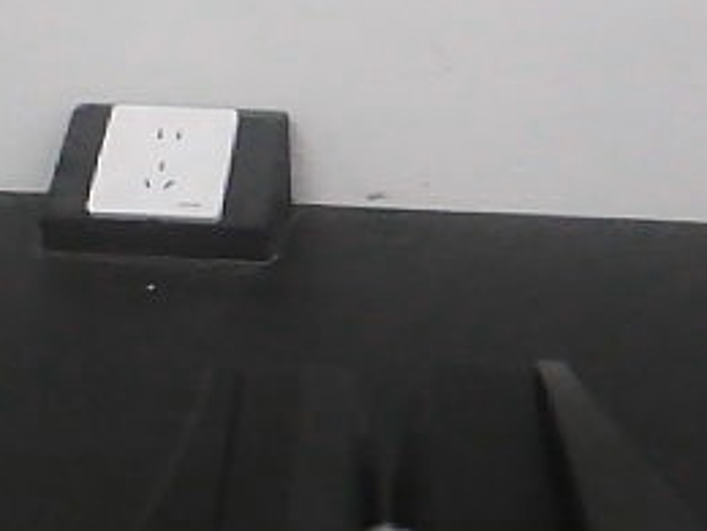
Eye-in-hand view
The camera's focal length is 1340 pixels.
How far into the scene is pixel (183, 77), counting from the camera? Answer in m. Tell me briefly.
The estimated depth of pixel (183, 77) from the camera is 0.880 m.

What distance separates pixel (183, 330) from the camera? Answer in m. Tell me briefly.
From the viewpoint of this photo, pixel (183, 330) is 0.753 m away.

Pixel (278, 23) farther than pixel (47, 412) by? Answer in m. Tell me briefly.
With pixel (47, 412) set to zero depth, pixel (278, 23) sits at 0.172 m.

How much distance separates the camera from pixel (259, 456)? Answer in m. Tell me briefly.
Pixel (259, 456) is at a depth of 0.102 m.

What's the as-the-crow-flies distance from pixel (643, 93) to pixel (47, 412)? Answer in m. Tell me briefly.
The direct distance between pixel (643, 93) and pixel (47, 412) works out to 0.416 m.

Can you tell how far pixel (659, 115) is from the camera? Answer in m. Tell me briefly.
Seen from the camera, pixel (659, 115) lies at a depth of 0.852 m.

